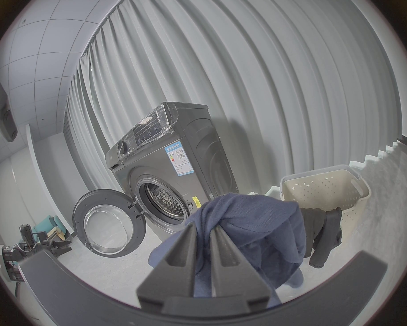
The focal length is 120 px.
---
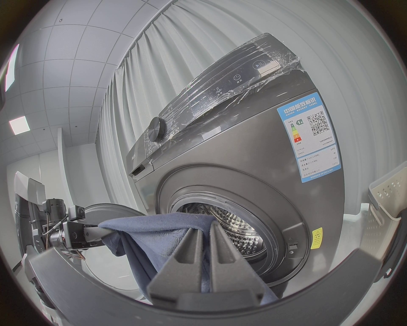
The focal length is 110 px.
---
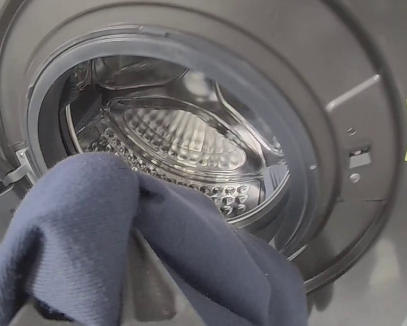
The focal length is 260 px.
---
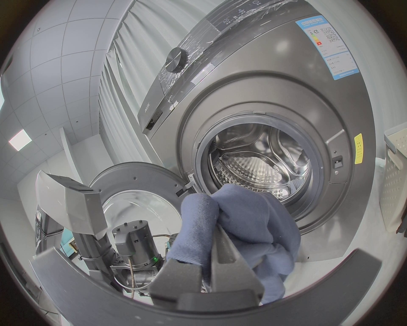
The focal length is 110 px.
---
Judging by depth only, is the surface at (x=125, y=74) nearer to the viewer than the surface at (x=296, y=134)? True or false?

False

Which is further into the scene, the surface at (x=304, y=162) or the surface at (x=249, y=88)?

The surface at (x=304, y=162)

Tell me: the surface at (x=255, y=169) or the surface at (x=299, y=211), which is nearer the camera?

The surface at (x=299, y=211)

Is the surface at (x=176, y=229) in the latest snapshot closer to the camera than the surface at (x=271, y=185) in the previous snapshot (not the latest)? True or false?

True

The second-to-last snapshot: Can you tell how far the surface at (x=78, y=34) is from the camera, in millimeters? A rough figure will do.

178 mm

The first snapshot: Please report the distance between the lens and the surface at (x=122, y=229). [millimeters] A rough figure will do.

543 mm

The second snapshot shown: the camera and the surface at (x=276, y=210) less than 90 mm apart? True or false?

False

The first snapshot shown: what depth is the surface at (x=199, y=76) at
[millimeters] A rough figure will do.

727 mm

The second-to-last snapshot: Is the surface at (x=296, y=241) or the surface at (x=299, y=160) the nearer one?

The surface at (x=299, y=160)

